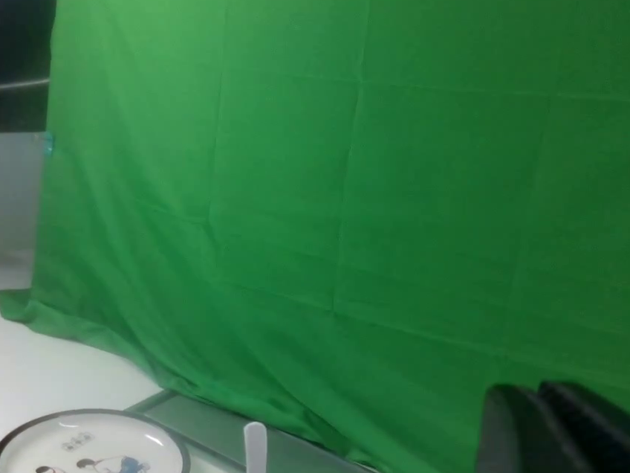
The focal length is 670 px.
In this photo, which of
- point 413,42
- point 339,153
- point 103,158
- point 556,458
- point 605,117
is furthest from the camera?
point 103,158

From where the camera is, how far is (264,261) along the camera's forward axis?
2.662 feet

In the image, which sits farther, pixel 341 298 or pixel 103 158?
pixel 103 158

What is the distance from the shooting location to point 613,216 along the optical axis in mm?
628

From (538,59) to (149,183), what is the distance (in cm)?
50.1

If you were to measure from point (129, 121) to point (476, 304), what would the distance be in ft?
1.675

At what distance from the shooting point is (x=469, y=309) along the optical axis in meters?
0.701

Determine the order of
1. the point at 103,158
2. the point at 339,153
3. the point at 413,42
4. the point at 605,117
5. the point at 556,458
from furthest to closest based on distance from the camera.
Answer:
the point at 103,158 > the point at 339,153 > the point at 413,42 > the point at 605,117 > the point at 556,458

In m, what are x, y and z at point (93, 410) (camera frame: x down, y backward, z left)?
(0.194, -0.736, 0.246)

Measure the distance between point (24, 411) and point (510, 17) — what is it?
660mm

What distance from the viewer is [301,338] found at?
0.796 metres

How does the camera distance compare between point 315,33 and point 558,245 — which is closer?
point 558,245

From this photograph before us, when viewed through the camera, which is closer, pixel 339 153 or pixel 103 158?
pixel 339 153

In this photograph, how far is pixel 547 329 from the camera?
2.189 ft

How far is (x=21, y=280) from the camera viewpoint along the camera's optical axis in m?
1.120

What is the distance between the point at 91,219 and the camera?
3.093 feet

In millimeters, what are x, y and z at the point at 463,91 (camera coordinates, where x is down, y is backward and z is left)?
(-143, -677, -147)

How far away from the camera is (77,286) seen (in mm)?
961

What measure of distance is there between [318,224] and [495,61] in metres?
0.255

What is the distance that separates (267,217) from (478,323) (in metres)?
0.273

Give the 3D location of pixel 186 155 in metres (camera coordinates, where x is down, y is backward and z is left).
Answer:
(-0.104, -0.858, 0.165)

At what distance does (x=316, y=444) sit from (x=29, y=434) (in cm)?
31.6

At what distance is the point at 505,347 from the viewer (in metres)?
0.688
